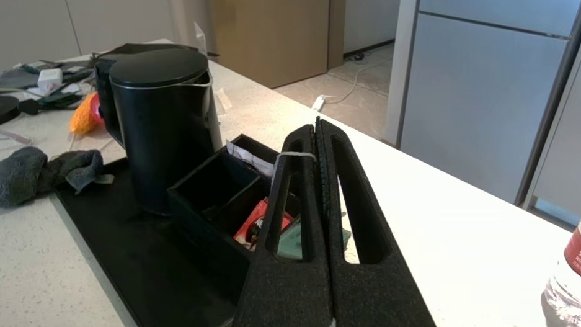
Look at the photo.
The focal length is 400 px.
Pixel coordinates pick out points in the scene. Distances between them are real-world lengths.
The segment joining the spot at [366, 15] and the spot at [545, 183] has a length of 7.8 feet.
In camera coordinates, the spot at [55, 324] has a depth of 1.3 feet.
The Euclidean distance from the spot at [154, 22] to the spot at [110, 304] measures 6.5 feet.
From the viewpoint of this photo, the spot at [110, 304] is 1.4 feet away.
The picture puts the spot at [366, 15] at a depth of 11.2 feet.
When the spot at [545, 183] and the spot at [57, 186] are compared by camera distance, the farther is the spot at [545, 183].
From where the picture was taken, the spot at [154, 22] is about 6.9 feet away.
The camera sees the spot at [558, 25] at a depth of 4.1 feet.
